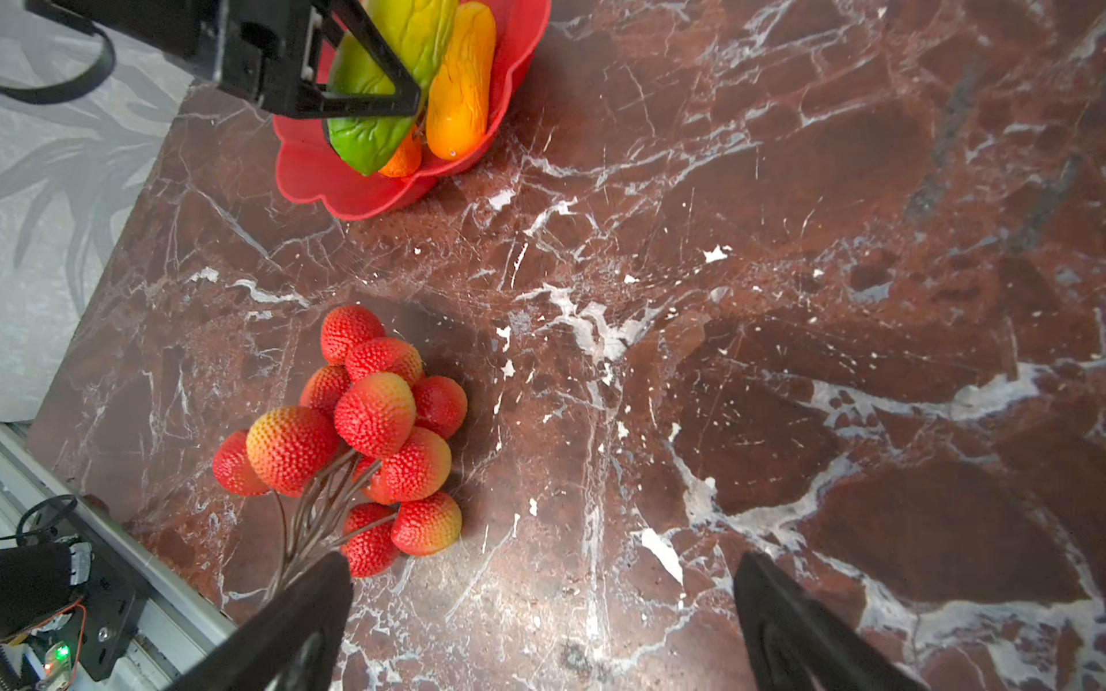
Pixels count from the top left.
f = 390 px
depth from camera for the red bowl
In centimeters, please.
32.5 cm
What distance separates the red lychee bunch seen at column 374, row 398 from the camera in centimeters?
18.4 cm
